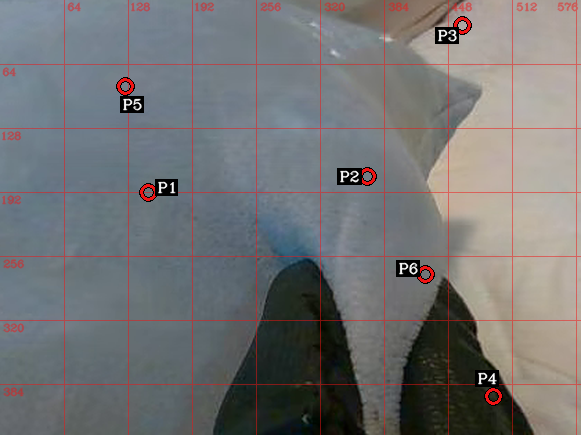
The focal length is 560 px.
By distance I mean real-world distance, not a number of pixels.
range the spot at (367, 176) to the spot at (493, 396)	4.5cm
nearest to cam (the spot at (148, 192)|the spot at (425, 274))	the spot at (425, 274)
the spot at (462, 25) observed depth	77.8cm
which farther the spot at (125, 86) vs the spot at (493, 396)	the spot at (125, 86)
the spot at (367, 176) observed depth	9.7cm
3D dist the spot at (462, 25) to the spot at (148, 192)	75.8cm
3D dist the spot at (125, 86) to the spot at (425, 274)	8.9cm
